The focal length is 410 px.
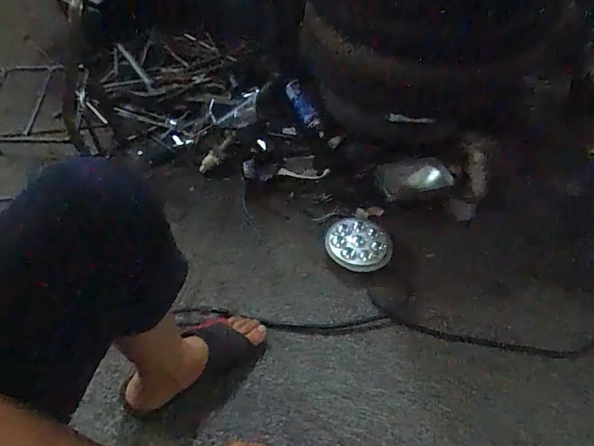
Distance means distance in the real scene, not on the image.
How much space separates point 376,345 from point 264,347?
7.69 inches

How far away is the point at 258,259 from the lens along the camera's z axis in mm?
828

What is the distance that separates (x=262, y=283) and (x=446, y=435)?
1.328 feet

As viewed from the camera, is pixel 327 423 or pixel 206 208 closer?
pixel 327 423

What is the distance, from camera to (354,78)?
2.544ft

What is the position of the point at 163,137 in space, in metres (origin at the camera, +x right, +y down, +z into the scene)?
(-0.313, -0.200, 0.994)

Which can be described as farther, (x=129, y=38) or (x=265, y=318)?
(x=129, y=38)

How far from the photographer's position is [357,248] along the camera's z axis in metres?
0.804

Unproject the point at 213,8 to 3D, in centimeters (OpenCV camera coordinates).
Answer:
(-18.0, -46.1, 90.9)

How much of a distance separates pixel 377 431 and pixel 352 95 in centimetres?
61.4

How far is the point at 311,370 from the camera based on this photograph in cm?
68.5

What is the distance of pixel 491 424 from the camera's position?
2.064ft

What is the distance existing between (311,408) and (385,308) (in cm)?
22.2

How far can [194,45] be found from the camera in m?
1.037

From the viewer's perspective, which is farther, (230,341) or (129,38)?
(129,38)

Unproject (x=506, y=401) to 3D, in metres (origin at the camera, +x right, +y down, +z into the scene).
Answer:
(0.342, 0.291, 0.651)

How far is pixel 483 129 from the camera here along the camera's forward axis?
774mm

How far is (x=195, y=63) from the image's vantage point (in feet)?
3.488

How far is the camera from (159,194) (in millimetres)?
912

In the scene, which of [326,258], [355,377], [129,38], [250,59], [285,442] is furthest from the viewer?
[129,38]

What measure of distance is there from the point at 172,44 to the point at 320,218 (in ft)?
1.986

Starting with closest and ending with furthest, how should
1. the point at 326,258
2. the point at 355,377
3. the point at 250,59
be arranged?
1. the point at 355,377
2. the point at 326,258
3. the point at 250,59

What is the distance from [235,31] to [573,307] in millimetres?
876
